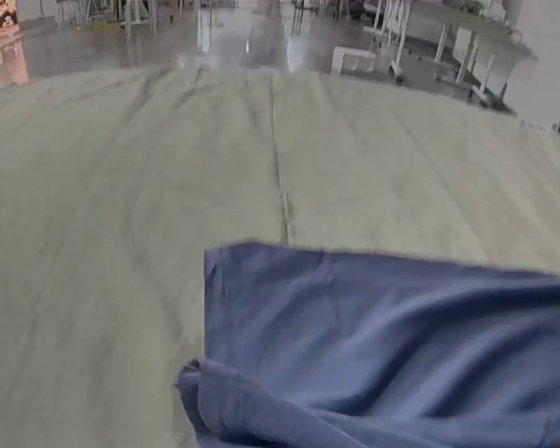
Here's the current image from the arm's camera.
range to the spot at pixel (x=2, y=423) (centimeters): 18.1
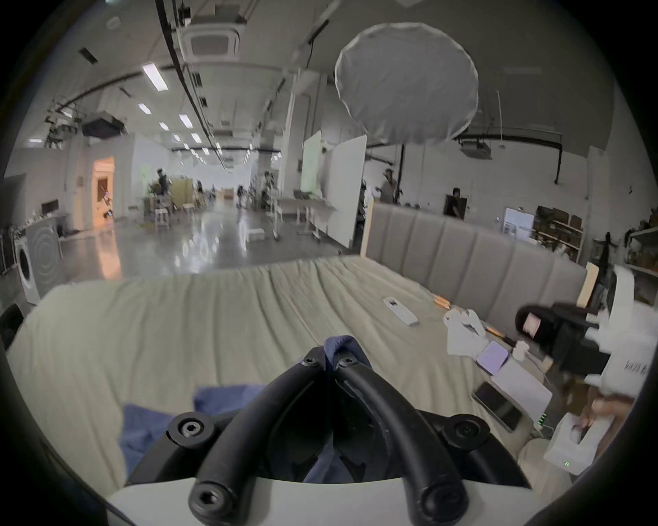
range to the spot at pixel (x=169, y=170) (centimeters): 501.2
